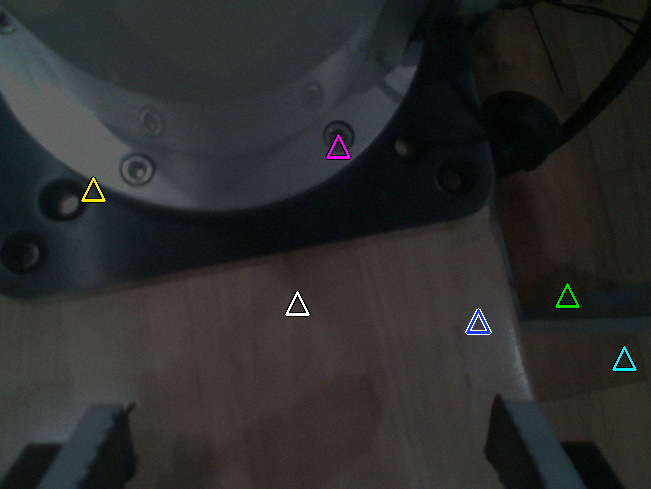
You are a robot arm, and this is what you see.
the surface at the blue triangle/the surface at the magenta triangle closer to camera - The surface at the magenta triangle
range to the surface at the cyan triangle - 916 mm
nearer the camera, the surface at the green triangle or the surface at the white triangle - The surface at the white triangle
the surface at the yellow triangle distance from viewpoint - 160 mm
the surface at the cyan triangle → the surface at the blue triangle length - 837 mm
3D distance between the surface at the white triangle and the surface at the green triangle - 859 mm
